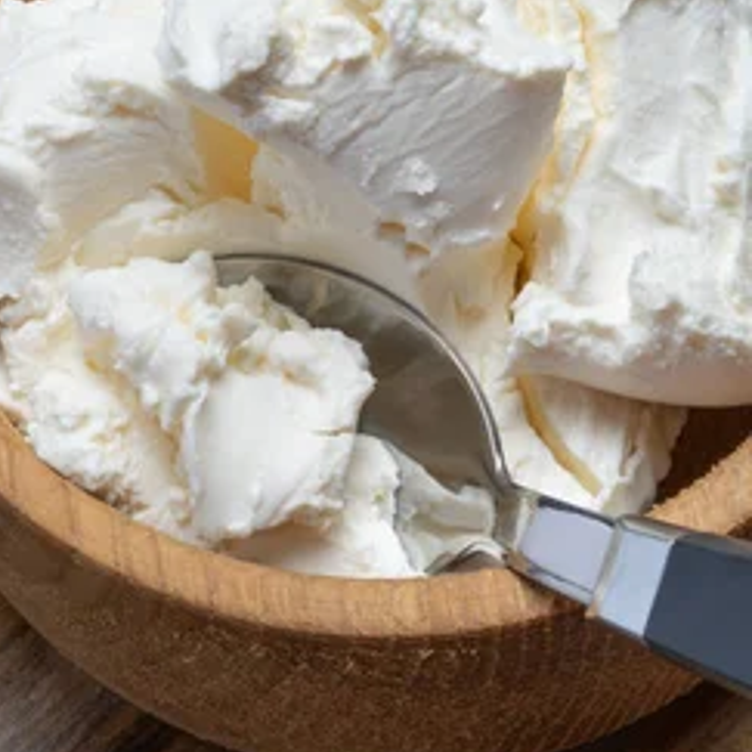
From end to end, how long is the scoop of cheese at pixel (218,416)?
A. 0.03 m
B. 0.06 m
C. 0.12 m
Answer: B
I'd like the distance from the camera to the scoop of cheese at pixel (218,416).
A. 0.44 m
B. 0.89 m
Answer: A
